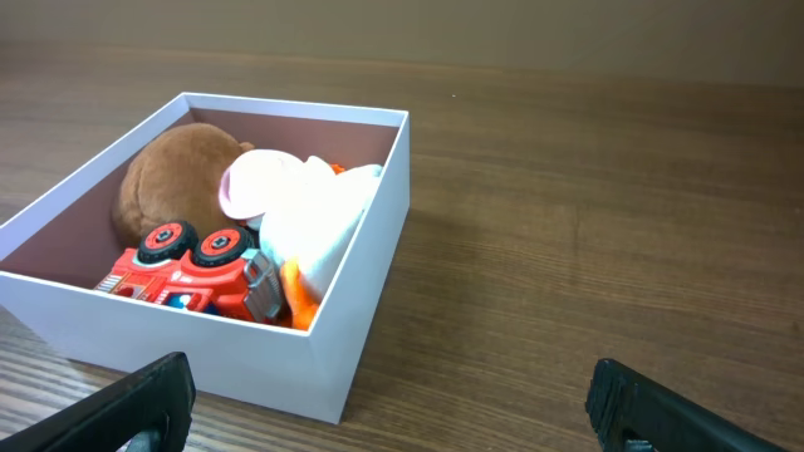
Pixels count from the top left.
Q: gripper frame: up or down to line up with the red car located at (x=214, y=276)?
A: down
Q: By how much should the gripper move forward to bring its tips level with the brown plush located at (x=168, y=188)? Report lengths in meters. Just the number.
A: 0.177
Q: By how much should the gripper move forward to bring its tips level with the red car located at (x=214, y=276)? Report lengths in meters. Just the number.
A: 0.114
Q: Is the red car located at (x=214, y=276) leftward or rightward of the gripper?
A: left
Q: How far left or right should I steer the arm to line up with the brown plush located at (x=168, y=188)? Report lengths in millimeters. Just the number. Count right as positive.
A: -150
